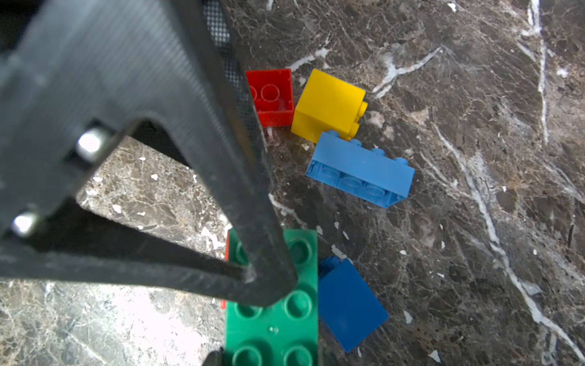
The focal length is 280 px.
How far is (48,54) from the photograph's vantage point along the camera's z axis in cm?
3.3

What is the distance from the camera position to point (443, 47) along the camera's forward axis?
0.252m

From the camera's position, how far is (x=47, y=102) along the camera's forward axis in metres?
0.035

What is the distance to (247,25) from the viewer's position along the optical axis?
0.238 m

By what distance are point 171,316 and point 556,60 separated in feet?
1.169

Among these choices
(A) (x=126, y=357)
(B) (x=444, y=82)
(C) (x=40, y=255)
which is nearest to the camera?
(C) (x=40, y=255)

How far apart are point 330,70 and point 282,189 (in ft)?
0.332

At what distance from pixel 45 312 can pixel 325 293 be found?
0.186 meters

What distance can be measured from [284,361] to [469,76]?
0.837ft

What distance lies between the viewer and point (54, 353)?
0.159 m

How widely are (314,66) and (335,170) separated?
9.4 centimetres

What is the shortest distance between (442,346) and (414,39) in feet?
0.727

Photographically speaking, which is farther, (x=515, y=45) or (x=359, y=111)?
(x=515, y=45)

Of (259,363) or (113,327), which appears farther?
(113,327)

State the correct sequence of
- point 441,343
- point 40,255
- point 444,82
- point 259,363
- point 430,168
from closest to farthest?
point 40,255
point 259,363
point 441,343
point 430,168
point 444,82

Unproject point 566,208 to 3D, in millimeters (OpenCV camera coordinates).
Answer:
(202, 19, 226)

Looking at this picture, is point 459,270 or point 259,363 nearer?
point 259,363

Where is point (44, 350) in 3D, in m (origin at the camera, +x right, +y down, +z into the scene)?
(-0.164, 0.103, 0.158)

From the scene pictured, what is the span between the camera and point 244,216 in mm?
62

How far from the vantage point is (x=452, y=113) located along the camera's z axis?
237mm

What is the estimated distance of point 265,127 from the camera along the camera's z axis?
216 mm

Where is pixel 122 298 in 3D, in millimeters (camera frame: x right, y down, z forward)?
(-116, 73, 172)

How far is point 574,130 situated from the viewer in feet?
0.801
